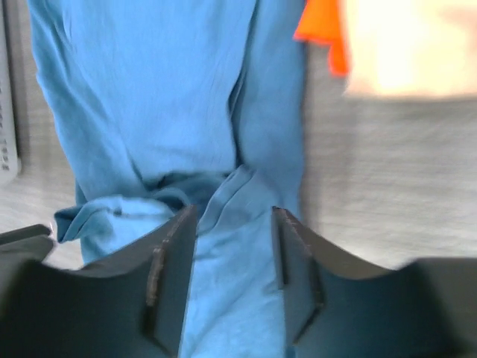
L/R of the cloth at 173,97 w.r.t. gripper ... Left.
the orange t-shirt at 318,26 forward separation from the fingertips along the gripper's pointing direction ... 8.6 centimetres.
the cloth at 173,97 z-depth ... 21.7 centimetres.
